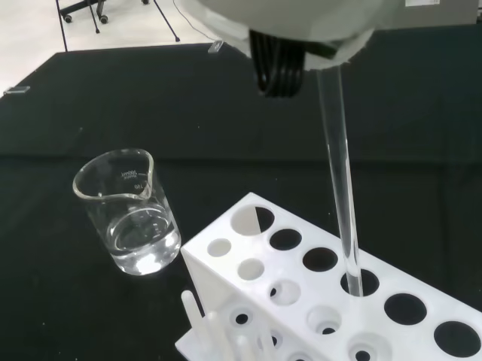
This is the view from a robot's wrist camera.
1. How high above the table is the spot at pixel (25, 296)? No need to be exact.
0 cm
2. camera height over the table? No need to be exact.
31 cm
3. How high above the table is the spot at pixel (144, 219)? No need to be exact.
6 cm
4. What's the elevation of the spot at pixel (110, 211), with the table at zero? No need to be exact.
8 cm
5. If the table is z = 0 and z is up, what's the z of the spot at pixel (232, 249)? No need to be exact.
9 cm
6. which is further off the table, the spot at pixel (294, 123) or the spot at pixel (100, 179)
the spot at pixel (100, 179)
